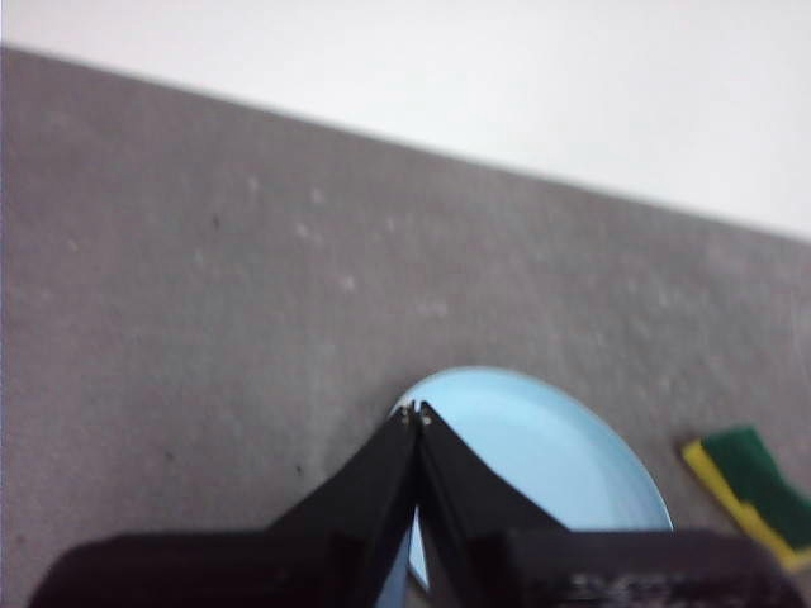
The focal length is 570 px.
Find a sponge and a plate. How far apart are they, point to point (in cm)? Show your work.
Sponge: pixel (730, 461), depth ≈ 44.6 cm
Plate: pixel (541, 442), depth ≈ 42.7 cm
Offset in the image plane ≈ 15.0 cm
Depth offset = 44.6 - 42.7 = 1.9 cm
Straight-line distance = √(offset in the image plane² + depth offset²) = √(15.0² + 1.9²) = 15.1 cm
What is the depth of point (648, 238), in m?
0.810
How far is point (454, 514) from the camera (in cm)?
8.2
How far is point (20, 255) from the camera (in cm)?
40.3
